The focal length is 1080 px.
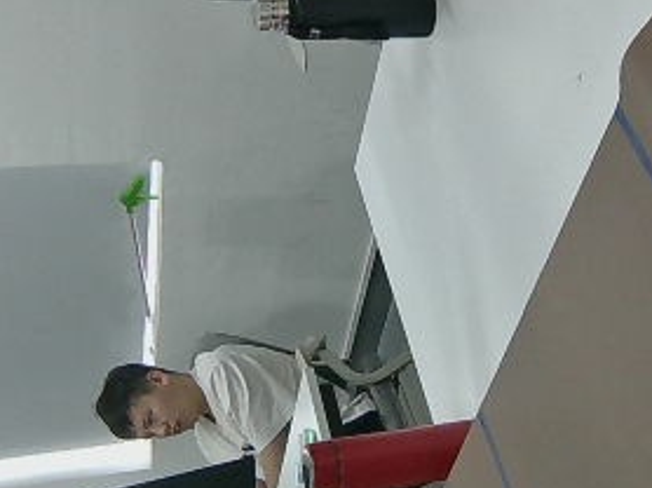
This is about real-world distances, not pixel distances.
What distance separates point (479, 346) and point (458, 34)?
1.244 ft

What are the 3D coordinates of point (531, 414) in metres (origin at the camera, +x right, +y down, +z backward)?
(0.177, 0.147, -0.935)

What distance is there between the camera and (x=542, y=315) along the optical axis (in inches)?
35.12

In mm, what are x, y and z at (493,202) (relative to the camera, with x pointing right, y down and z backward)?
(192, -47, -1234)

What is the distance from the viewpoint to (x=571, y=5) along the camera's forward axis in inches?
39.92

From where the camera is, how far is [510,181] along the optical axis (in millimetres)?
1186

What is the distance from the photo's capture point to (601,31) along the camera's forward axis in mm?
963

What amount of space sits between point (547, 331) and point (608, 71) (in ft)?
0.818

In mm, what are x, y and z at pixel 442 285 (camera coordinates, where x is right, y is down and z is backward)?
(152, 54, -1416)

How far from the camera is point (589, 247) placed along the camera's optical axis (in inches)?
31.67

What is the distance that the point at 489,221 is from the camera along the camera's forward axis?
4.089 feet

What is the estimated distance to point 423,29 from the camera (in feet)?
4.492

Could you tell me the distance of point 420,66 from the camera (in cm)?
143.1

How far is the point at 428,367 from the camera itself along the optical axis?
4.892 feet

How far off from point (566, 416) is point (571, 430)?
1.2 centimetres

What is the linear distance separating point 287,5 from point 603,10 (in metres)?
0.479
